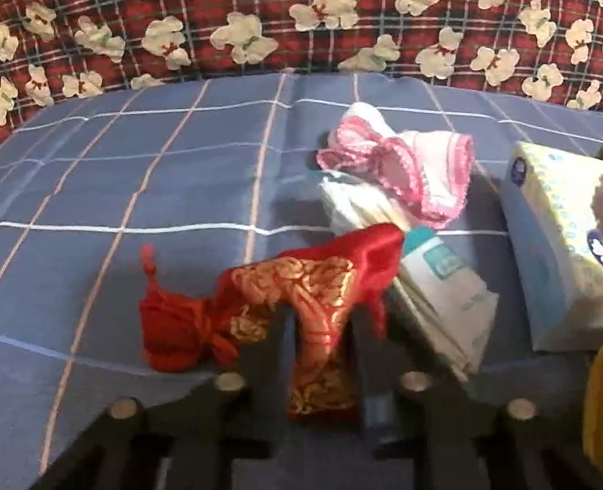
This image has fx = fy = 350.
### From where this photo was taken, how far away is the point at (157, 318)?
Approx. 12.8 cm

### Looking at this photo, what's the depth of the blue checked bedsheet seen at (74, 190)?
Approx. 23.7 cm

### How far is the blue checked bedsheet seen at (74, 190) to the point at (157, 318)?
Approx. 18.1 cm

